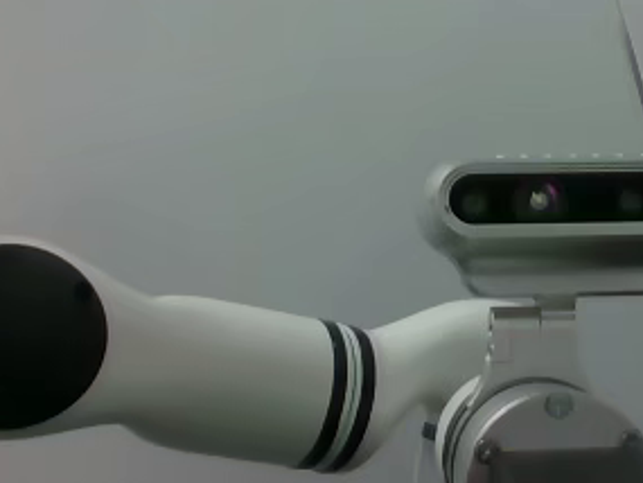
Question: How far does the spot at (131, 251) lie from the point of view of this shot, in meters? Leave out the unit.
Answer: 0.700

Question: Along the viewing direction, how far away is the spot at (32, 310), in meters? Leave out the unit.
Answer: 0.447

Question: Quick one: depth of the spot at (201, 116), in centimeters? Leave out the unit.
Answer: 69.5

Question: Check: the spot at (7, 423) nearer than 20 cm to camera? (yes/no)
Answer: no

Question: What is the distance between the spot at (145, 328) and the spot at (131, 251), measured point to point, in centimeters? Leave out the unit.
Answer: 23.2

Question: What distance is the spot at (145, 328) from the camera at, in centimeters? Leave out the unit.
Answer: 47.2

